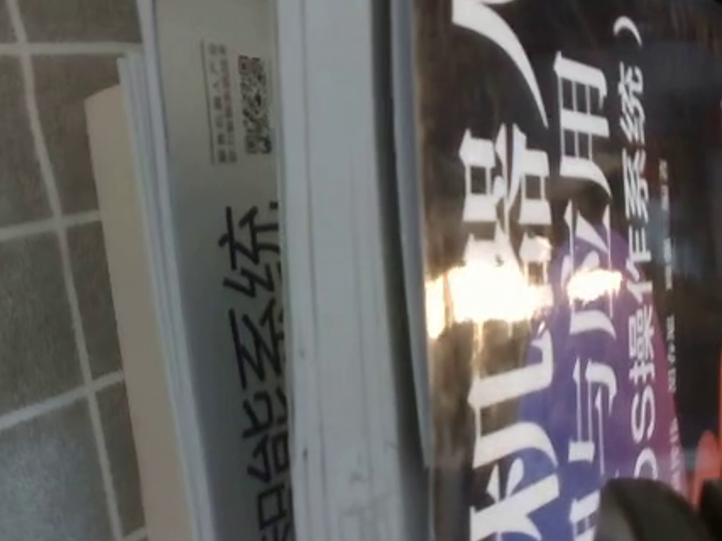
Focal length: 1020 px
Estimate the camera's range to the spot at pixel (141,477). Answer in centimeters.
Somewhere near 25.2 centimeters.

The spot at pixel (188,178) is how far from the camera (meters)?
Approximately 0.205 meters.

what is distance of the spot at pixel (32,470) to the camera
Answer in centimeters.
That's 23.4 centimeters.

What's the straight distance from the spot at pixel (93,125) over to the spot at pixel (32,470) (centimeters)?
~8.4 centimeters

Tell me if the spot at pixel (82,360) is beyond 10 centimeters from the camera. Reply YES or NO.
YES.

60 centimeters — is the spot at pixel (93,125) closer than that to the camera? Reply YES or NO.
YES.

